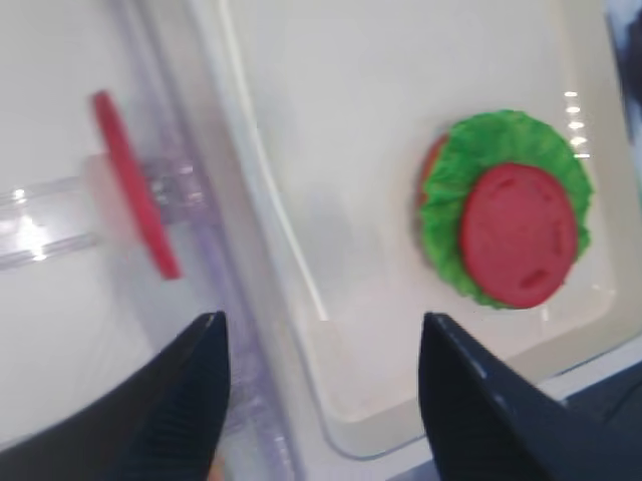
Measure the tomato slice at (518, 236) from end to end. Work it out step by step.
Real span ≈ 8.1 cm
Opposite edges: (500, 301), (538, 169)
Span in the image = √((538 - 500)² + (301 - 169)²) = 137 px
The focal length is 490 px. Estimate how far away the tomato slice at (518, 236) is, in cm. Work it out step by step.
Distance from the camera = focal length · real span / span in the image = 490 · 8.1 / 137 = 29.0 cm
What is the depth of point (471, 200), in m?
0.276
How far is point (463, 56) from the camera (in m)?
0.298
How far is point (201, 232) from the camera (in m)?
0.257
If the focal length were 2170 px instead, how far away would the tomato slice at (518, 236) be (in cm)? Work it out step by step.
Distance from the camera = focal length · real span / span in the image = 2170 · 8.1 / 137 = 128.3 cm
